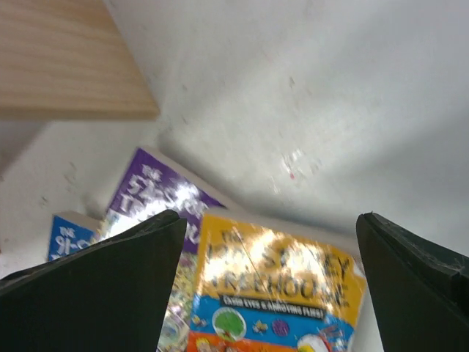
**Question:** If I want a cropped picture showing the purple book at pixel (160, 187) without the blue book at pixel (73, 229), should I cut from the right or left side?
**Answer:** Left

**Question:** When the blue book at pixel (73, 229) is pulled away from the purple book at pixel (160, 187), which side of the blue book at pixel (73, 229) goes first, left or right?
**Answer:** Left

